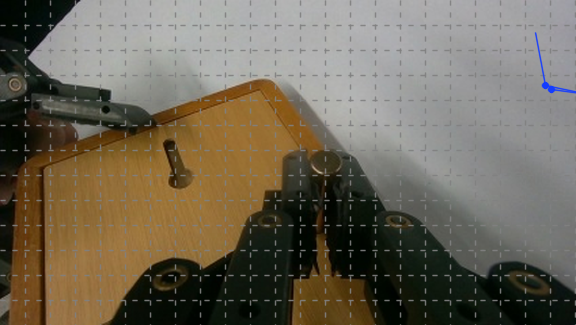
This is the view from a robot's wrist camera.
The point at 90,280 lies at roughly 9 centimetres from the camera.
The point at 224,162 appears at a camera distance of 11 centimetres.
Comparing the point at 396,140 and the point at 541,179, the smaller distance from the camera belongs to the point at 541,179.
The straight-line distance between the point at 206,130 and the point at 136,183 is 3 centimetres.
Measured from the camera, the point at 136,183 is 11 centimetres away.
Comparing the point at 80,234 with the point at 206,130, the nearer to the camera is the point at 80,234.
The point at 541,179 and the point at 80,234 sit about 16 centimetres from each other.
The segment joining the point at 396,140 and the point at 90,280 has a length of 12 centimetres.
